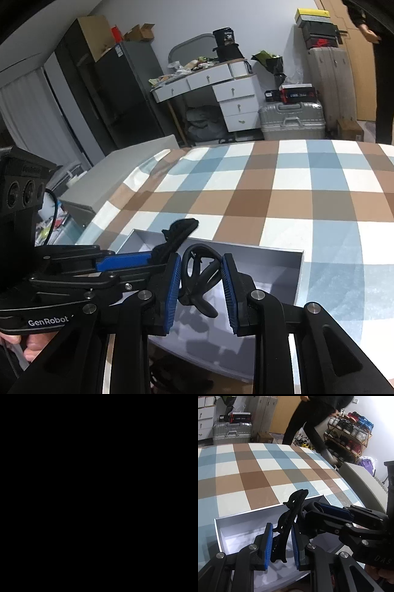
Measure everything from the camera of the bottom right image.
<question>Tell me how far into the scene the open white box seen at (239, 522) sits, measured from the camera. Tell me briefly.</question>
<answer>Approximately 12 cm.</answer>
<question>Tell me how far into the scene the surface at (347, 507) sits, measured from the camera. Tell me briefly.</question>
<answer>Approximately 14 cm.</answer>
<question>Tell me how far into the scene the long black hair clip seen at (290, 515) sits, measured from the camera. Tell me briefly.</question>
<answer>Approximately 11 cm.</answer>
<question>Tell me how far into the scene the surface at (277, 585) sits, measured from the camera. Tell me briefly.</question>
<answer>Approximately 8 cm.</answer>
